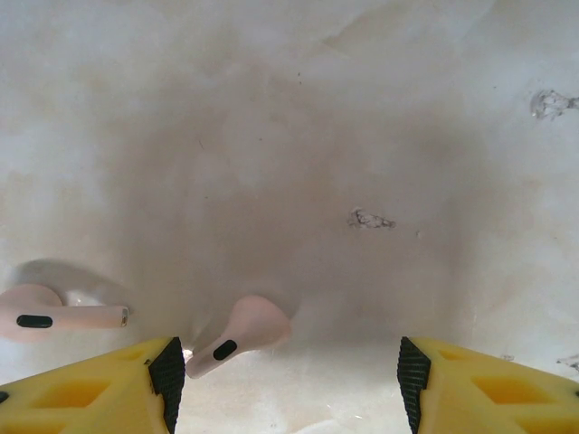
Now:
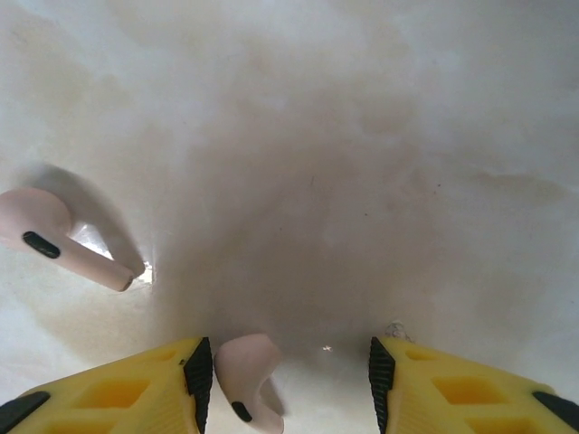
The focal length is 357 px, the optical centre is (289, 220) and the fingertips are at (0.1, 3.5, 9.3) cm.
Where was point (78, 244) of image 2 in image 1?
[65, 307]
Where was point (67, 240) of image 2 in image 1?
[56, 309]
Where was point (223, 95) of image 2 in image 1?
[92, 127]
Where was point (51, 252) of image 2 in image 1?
[44, 324]
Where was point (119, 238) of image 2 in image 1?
[102, 285]
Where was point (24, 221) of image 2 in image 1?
[14, 312]
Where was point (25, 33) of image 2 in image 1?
out of view
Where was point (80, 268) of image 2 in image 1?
[78, 324]
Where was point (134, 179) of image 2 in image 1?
[79, 234]
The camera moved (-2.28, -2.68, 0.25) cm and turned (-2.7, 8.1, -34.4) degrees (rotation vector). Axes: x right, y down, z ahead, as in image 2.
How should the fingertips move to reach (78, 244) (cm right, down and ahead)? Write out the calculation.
Match in image 1: (65, 307)
Lens distortion: small
With the camera's turn undone = (65, 307) rotated by (2.7, -8.1, 34.4) degrees = (-16, 126)
Shift in y = 126 − 244 = -118 px
Pixels from centre = 126 − 220 = -94 px
Depth = (focal length × move down − pixels from centre × move ahead) ÷ shift = (357 × (-2.68) − (-94) × 0.25) ÷ (-118) = (-956.76 − (-23.5)) ÷ (-118) = -933.26 ÷ (-118) = 7.9 cm
Right of the camera = (x − centre x) × depth ÷ focal length = (78 − 289) × 7.9 ÷ 357 = -4.7 cm
Down from the camera = (y − centre y) × depth ÷ focal length = (244 − 220) × 7.9 ÷ 357 = 0.5 cm
Offset = (right, down, depth) − fingertips = (-4.7, 0.5, 7.9) − (0.1, 3.5, 9.3) = (-4.8, -3.0, -1.4) cm
Between the fingers? no
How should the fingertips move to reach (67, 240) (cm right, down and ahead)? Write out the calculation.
Match in image 1: (56, 309)
Lens distortion: small
With the camera's turn undone = (56, 309) rotated by (2.7, -8.1, 34.4) degrees = (-27, 122)
Shift in y = 122 − 240 = -118 px
Pixels from centre = 122 − 220 = -98 px
Depth = (focal length × move down − pixels from centre × move ahead) ÷ shift = (357 × (-2.68) − (-98) × 0.25) ÷ (-118) = (-956.76 − (-24.5)) ÷ (-118) = -932.26 ÷ (-118) = 7.9 cm
Right of the camera = (x − centre x) × depth ÷ focal length = (67 − 289) × 7.9 ÷ 357 = -4.9 cm
Down from the camera = (y − centre y) × depth ÷ focal length = (240 − 220) × 7.9 ÷ 357 = 0.4 cm
Offset = (right, down, depth) − fingertips = (-4.9, 0.4, 7.9) − (0.1, 3.5, 9.3) = (-5.0, -3.1, -1.4) cm
Between the fingers? no
